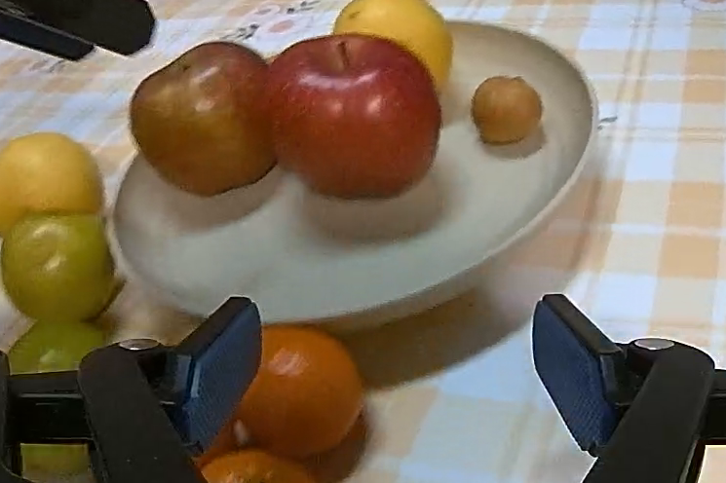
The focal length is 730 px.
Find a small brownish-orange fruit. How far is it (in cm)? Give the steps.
Pixel: (506, 109)
Edge pixels: (471, 111), (542, 111)
Size in pixels = 542 - 471 = 71 px
True size ≈ 2.8 cm
Distance = focal length * true size / size in pixels = 730 * 2.8 / 71 = 28.8 cm
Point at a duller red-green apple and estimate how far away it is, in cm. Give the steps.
Pixel: (202, 117)
Edge pixels: (192, 50), (207, 195)
Size in pixels = sqrt((207 - 192)^2 + (195 - 50)^2) = 146 px
True size ≈ 6.1 cm
Distance = focal length * true size / size in pixels = 730 * 6.1 / 146 = 30.5 cm
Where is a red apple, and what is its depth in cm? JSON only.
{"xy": [353, 117], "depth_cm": 24.9}
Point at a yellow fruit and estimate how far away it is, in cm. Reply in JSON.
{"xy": [43, 182], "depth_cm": 27.6}
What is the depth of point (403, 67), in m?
0.256
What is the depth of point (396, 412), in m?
0.203
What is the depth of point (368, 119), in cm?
24.8
